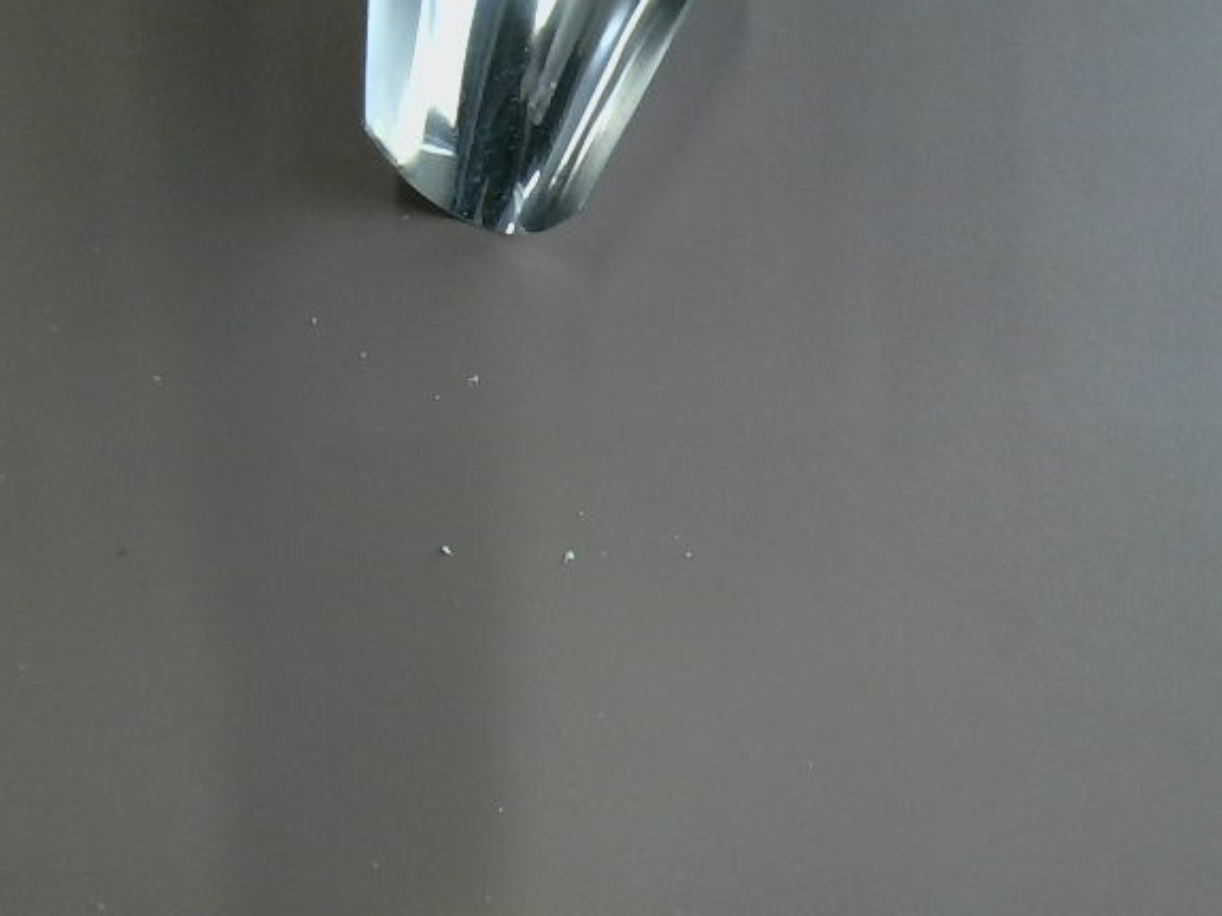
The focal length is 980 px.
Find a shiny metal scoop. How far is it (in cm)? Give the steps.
Position in the image: (502, 98)
Edges: (366, 115), (630, 115)
Size in the image = 630 - 366 = 264 px
True size ≈ 7.5 cm
Depth = focal length × true size / size in the image = 980 × 7.5 / 264 = 27.8 cm
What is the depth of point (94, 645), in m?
0.322
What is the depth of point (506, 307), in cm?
30.8
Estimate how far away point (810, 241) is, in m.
0.303
